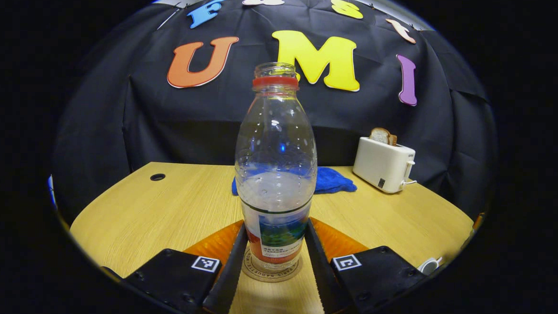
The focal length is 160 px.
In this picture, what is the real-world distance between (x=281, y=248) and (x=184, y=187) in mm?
345

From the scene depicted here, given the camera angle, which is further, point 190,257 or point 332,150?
point 332,150

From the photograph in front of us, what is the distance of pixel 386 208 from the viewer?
0.300 metres

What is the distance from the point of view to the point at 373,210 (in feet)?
0.965

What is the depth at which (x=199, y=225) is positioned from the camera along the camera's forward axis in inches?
8.63

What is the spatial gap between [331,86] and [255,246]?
55.3 centimetres

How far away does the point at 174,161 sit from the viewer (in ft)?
1.695

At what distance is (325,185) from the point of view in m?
0.367

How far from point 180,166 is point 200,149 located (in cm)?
10.8

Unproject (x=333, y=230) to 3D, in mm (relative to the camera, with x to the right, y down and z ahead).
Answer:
(46, 71, 110)

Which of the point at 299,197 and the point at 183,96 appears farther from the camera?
the point at 183,96

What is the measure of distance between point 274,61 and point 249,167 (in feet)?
1.700

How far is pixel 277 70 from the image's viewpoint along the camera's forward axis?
85mm

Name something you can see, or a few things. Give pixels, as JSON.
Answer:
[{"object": "round coaster", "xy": [270, 277]}, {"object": "clear water bottle", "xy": [275, 175]}]

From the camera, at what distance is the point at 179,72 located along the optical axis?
0.408 m

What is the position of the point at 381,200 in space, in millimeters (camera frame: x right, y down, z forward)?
(284, 136, 337)

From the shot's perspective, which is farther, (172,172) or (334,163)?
(334,163)

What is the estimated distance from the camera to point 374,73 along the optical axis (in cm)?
46.5
